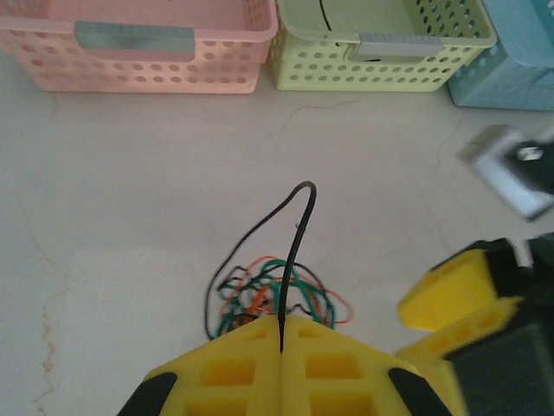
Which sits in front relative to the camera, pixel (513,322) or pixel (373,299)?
Pixel (513,322).
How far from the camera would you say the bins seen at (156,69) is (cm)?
28.2cm.
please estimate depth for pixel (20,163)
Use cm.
27.2cm.
